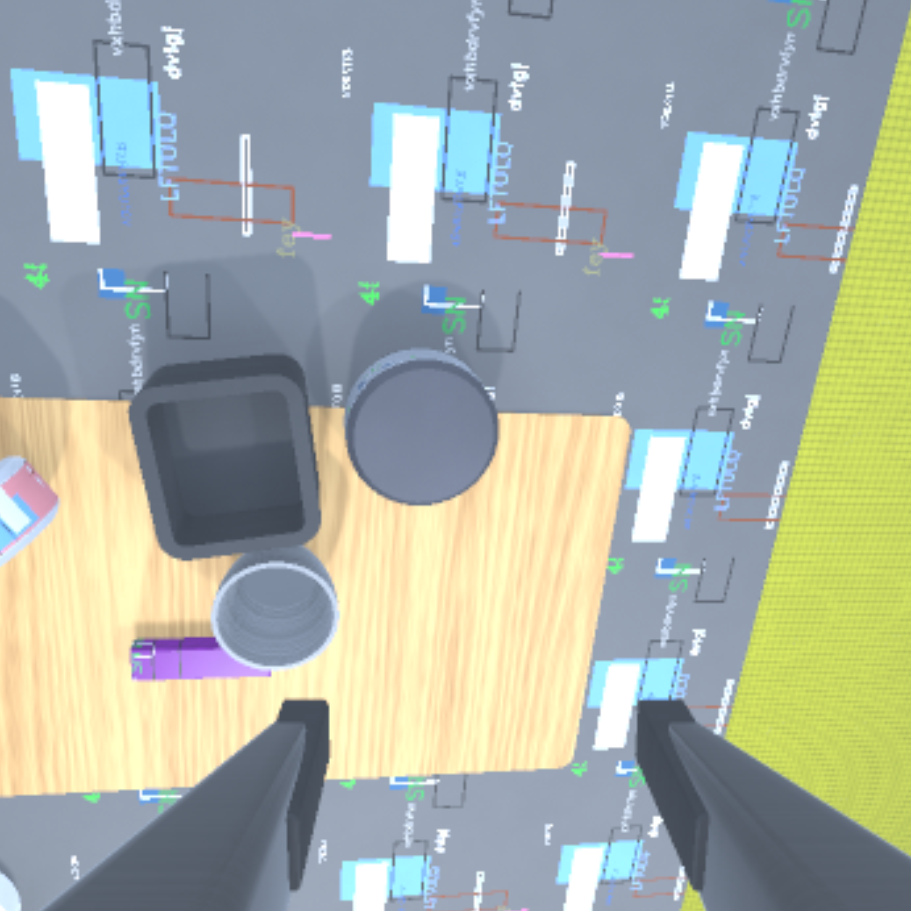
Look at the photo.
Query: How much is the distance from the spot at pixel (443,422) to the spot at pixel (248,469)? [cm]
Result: About 11.6 cm
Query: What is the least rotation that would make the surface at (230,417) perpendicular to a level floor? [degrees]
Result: About 90°
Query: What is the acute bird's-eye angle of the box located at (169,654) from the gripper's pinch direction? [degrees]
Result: About 4°
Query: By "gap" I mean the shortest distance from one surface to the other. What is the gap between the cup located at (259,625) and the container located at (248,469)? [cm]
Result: About 0.5 cm
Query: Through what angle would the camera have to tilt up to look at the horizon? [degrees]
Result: About 67°
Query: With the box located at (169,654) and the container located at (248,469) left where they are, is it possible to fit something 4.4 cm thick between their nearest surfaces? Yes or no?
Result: Yes
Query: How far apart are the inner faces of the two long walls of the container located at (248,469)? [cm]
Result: About 6.9 cm
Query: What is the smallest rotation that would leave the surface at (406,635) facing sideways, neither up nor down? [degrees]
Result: About 90°
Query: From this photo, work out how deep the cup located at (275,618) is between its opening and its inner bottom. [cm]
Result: About 4.7 cm
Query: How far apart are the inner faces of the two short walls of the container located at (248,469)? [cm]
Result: About 8.0 cm
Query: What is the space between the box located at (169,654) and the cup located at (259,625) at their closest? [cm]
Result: About 1.6 cm
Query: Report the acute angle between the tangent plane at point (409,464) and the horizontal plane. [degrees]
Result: About 0°
